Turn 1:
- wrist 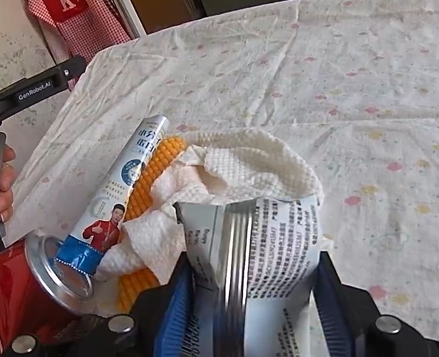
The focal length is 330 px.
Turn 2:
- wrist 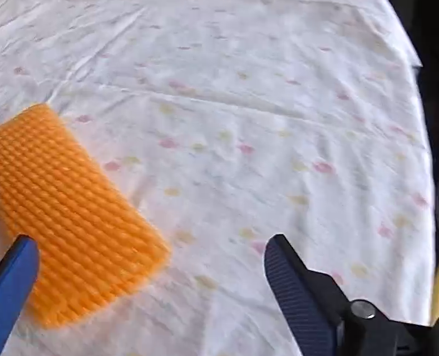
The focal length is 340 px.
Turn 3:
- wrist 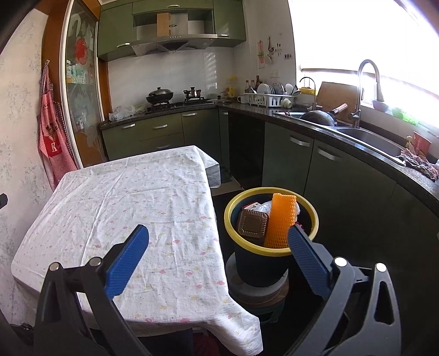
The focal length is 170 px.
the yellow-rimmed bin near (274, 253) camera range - 28.9 cm
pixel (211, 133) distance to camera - 180.8 cm
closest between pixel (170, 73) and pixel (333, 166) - pixel (333, 166)
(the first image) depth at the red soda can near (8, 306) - 16.6 cm
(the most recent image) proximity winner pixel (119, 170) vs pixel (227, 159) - pixel (119, 170)
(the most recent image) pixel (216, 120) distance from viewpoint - 175.4 cm
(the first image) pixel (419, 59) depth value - 25.7 cm
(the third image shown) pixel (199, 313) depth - 16.5 cm
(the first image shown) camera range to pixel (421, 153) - 19.0 cm
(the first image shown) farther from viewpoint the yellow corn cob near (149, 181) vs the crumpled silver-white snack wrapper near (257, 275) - the yellow corn cob
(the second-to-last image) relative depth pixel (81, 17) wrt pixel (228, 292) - 18.5 cm
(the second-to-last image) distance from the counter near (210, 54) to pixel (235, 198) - 15.1 cm
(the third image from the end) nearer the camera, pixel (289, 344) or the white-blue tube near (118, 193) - pixel (289, 344)
